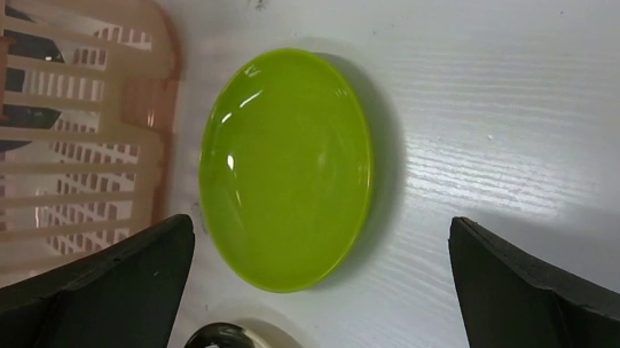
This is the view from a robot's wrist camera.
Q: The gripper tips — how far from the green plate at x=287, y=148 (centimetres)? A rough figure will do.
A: 15 centimetres in a straight line.
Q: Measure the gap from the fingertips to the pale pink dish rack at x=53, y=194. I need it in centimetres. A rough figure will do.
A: That's about 24 centimetres.
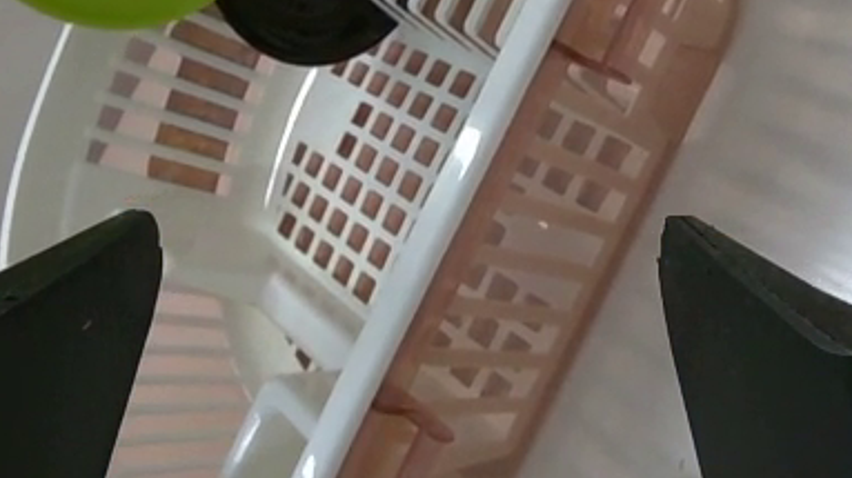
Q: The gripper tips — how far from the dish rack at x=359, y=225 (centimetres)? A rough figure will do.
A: 38 centimetres in a straight line.
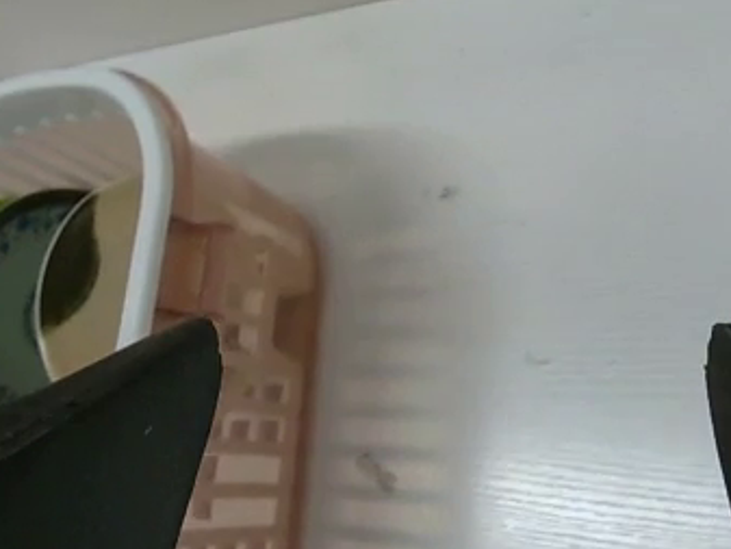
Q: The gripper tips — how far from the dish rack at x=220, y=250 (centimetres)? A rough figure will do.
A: 27 centimetres in a straight line.
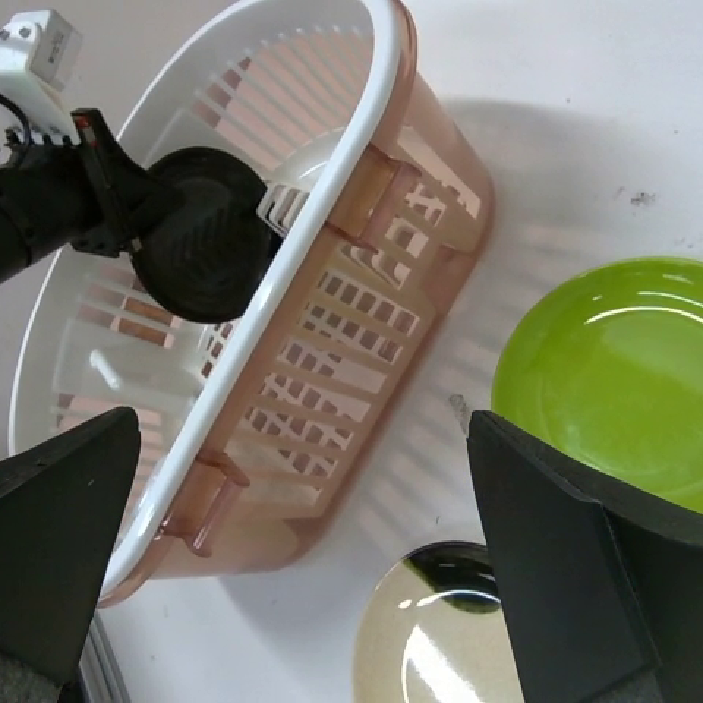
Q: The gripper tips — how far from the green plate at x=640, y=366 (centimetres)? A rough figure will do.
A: 23 centimetres in a straight line.
